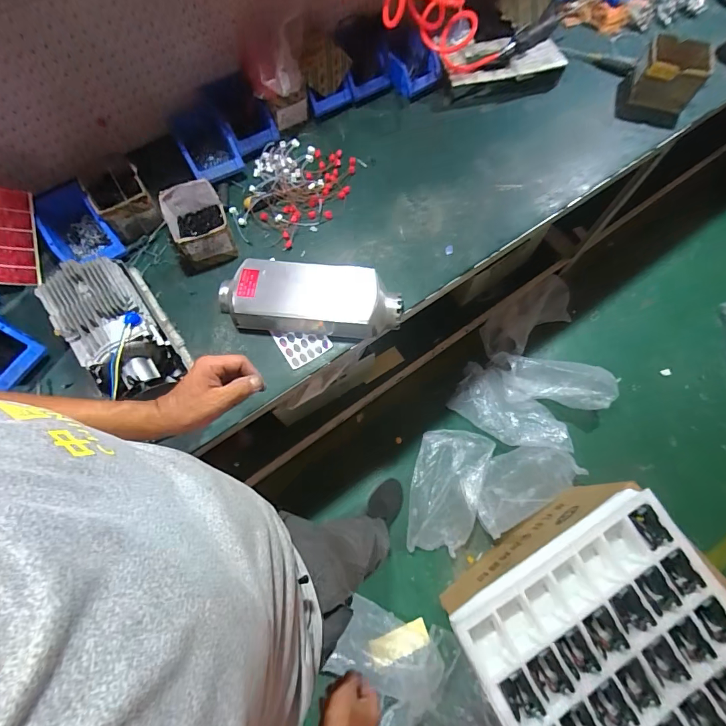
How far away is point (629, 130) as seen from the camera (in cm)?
102.8

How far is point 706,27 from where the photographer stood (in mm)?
1117

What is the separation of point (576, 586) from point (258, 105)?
1.301m

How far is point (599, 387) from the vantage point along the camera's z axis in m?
1.378

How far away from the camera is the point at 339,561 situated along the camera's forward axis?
1.847ft

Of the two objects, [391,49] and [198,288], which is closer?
[198,288]

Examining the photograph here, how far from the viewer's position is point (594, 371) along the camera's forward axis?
1382mm

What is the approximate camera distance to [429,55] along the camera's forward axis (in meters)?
0.986

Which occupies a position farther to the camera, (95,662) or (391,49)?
(391,49)

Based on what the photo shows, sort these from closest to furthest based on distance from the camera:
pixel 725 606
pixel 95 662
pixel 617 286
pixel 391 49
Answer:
pixel 95 662 → pixel 725 606 → pixel 391 49 → pixel 617 286

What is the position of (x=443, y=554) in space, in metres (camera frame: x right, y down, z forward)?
(0.286, 0.669, 1.307)

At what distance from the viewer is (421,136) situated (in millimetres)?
1008

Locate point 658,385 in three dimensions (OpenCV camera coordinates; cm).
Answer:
(121.5, 9.4, 151.7)

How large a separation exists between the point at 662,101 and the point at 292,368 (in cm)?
122.7

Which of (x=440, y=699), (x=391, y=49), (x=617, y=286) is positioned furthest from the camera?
(x=617, y=286)

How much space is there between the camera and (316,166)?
0.986 m

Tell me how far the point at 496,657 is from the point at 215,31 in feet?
4.855

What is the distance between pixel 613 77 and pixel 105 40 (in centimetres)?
125.4

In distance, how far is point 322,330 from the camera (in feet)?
2.632

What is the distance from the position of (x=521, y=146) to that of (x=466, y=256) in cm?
41.3

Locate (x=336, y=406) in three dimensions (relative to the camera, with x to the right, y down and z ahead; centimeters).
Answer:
(-10.0, 17.2, 150.2)

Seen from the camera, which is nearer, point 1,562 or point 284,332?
point 1,562

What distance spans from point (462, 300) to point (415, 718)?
140.1 cm
